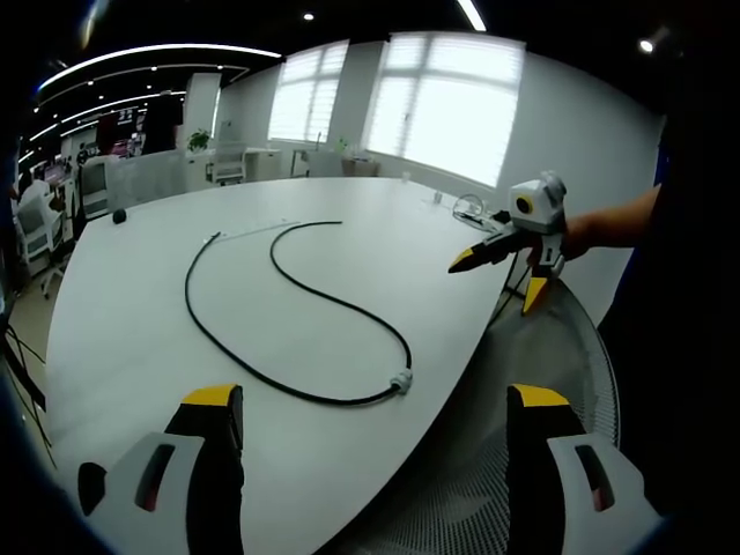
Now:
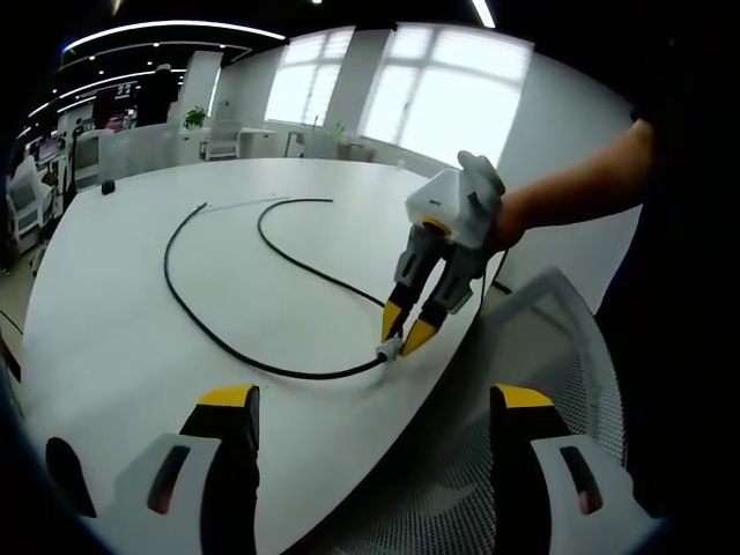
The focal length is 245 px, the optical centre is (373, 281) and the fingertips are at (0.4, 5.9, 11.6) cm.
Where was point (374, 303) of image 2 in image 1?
[382, 324]
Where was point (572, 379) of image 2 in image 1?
[572, 390]
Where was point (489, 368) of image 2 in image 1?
[498, 382]
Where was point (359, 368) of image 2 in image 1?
[374, 396]
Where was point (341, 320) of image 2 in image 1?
[355, 344]
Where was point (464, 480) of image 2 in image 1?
[476, 488]
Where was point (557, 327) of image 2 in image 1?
[560, 342]
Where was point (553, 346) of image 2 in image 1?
[555, 359]
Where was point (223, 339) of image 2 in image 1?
[250, 364]
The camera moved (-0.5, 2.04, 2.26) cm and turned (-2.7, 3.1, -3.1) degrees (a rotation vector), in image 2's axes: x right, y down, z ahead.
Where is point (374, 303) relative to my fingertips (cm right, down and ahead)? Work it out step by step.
In image 1: (382, 324)
Lens distortion: too large to triangulate
Depth by eye ≈ 37.1 cm
Right of the camera ≈ 0.0 cm
Down from the camera ≈ 3.4 cm
From the fingertips = (right, down, depth) - fingertips = (0.0, 3.4, 37.1) - (0.4, 5.9, 11.6) = (-0.4, -2.5, 25.5) cm
Between the fingers? no
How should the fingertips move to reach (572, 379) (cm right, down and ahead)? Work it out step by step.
In image 1: (572, 390)
Lens distortion: noticeable, but triangulation still works here
Corrected for the turn = (572, 390) rotated by (2.7, -3.1, 3.1) degrees = (542, 382)
Disparity in x = 542 - 572 = -30 px
Pixels from centre = 542 - 373 = 169 px
Depth = (focal length · move right - pixels from centre · move ahead) / disparity = (245 · (-0.5) - 169 · 2.26) / (-30) = (-122.5 - 381.94) / (-30) = -504.44 / (-30) = 16.8 cm
Right of the camera ≈ 19.8 cm
Down from the camera ≈ 9.8 cm
From the fingertips = (right, down, depth) - fingertips = (19.8, 9.8, 16.8) - (0.4, 5.9, 11.6) = (19.4, 3.9, 5.2) cm
Between the fingers? no
